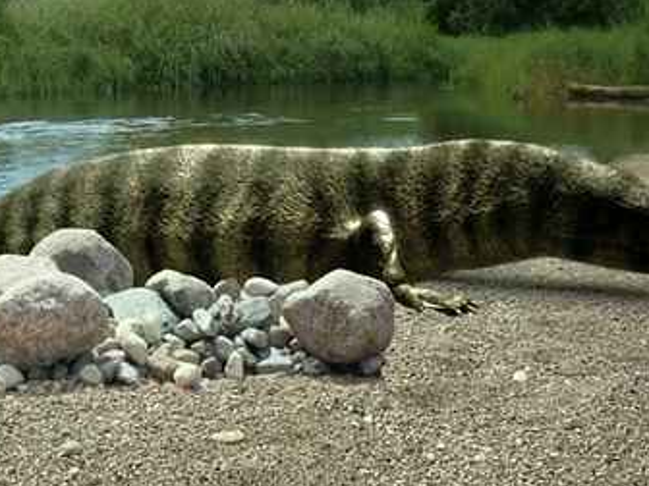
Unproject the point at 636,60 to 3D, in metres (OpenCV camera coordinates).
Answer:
(5.25, -3.08, 17.77)

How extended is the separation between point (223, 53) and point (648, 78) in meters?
7.55

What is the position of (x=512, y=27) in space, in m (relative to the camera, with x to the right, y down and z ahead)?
(4.09, -4.69, 22.72)

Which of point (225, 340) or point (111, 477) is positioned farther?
point (225, 340)

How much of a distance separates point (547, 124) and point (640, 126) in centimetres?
198

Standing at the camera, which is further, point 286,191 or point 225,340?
point 286,191

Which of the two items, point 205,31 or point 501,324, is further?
point 205,31

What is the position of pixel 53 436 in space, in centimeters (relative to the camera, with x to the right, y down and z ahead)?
(-74, 53, 280)

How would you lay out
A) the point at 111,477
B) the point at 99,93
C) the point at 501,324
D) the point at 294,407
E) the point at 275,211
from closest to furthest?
the point at 111,477, the point at 294,407, the point at 501,324, the point at 275,211, the point at 99,93

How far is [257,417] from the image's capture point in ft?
9.86

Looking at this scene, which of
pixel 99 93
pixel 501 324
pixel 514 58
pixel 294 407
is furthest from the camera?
pixel 514 58

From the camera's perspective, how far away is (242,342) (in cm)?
354

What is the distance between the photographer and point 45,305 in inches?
124

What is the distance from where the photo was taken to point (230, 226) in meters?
5.03

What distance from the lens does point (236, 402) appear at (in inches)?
123

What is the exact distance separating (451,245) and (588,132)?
7.99 metres

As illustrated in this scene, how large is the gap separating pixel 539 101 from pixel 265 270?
472 inches

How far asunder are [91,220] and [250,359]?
2008mm

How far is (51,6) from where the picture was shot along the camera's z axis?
658 inches

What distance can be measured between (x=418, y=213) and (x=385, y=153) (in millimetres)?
390

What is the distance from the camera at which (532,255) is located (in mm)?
4989

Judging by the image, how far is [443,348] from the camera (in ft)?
12.3

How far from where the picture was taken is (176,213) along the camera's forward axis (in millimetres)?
5100
